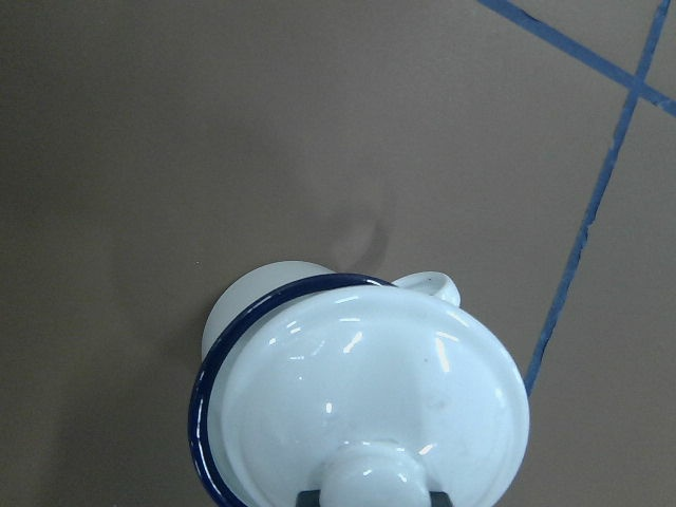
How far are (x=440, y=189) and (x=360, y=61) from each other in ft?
0.30

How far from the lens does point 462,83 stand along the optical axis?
30.2cm

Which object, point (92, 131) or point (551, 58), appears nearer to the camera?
point (92, 131)

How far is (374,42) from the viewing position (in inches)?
11.17

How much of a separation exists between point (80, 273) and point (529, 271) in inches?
10.86

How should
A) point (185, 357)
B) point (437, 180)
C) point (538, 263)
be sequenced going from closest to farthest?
point (185, 357), point (437, 180), point (538, 263)

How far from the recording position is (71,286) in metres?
0.26

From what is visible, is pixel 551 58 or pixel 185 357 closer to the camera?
pixel 185 357

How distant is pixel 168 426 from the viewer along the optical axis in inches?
10.95

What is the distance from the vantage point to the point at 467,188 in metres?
0.31

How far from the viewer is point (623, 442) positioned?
37.8 centimetres

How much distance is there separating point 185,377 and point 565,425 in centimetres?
27.2

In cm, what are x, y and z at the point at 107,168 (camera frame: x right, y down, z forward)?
(-11.9, -4.5, 25.2)

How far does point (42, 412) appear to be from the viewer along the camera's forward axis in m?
0.26

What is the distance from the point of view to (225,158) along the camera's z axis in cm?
26.8

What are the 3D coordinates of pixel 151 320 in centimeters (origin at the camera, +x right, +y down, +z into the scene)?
(-10.2, 3.6, 26.8)

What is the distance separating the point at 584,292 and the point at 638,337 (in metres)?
0.07

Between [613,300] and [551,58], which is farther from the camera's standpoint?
[613,300]

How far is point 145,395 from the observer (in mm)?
272

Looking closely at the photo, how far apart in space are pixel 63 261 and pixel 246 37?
0.15m

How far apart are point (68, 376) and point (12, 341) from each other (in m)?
0.03

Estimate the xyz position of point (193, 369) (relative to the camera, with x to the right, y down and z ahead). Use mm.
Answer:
(-82, 64, 278)

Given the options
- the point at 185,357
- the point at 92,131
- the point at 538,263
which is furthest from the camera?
the point at 538,263
